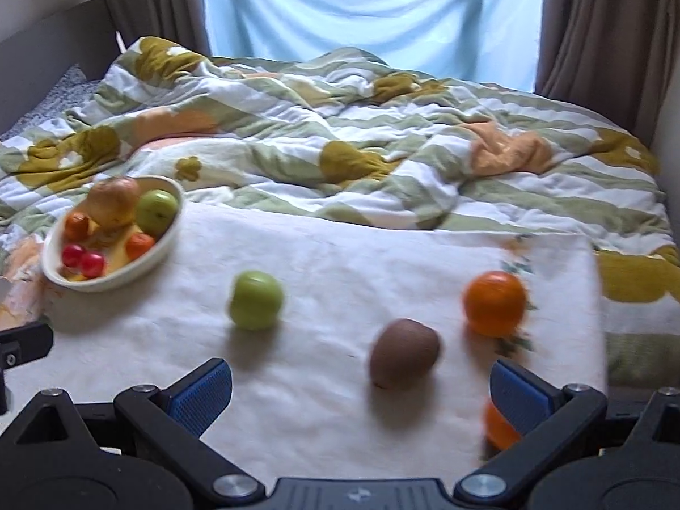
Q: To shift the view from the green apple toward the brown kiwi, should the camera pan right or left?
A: Right.
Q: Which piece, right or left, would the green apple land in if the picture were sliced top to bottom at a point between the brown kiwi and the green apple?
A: Left.
